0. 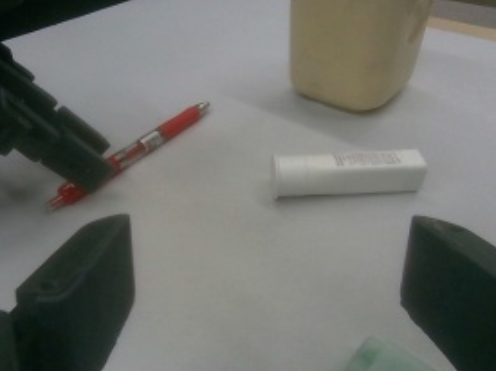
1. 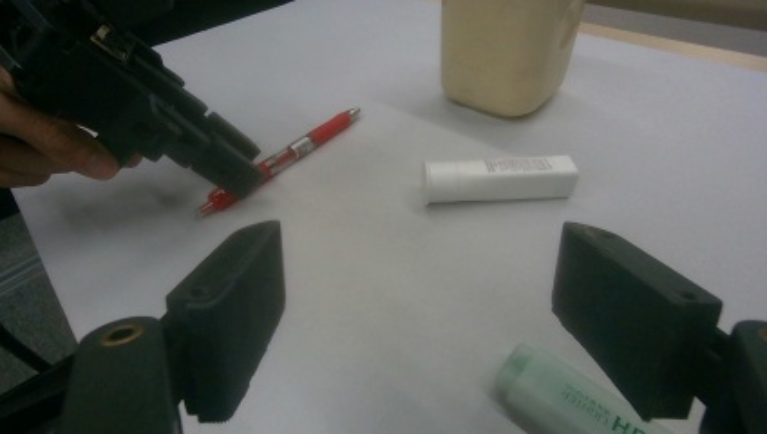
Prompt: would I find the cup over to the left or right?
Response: right

